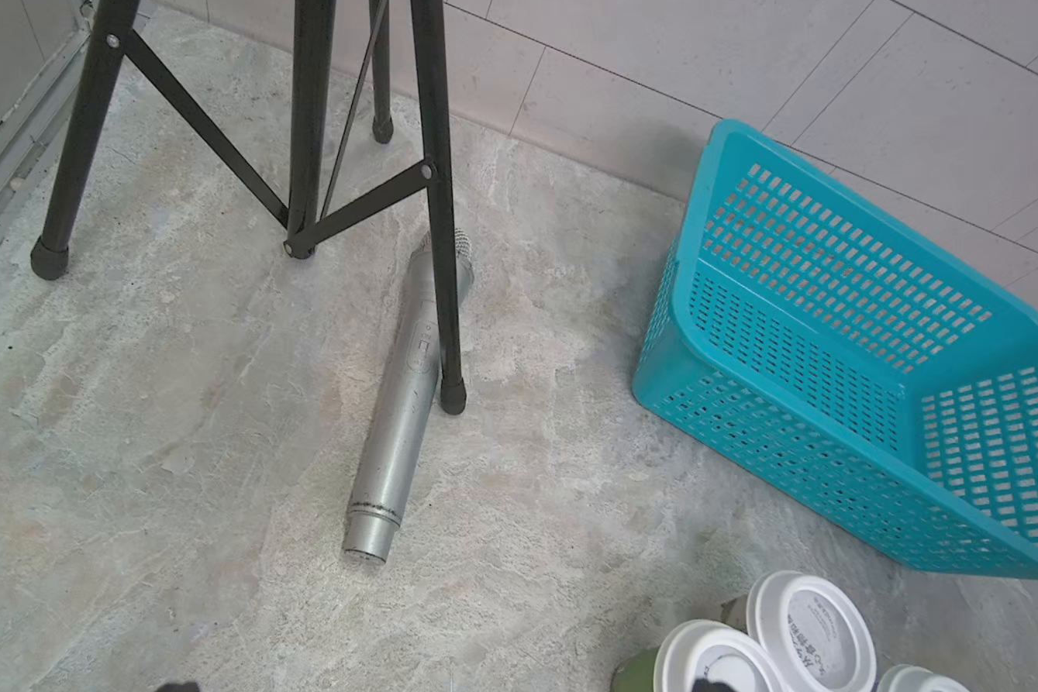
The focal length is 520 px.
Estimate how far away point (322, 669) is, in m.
0.275
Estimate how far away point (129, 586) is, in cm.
26.7
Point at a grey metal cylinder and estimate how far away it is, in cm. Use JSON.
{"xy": [408, 383], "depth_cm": 32.6}
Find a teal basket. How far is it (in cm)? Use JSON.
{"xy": [837, 354], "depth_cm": 50.7}
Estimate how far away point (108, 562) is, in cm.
26.9
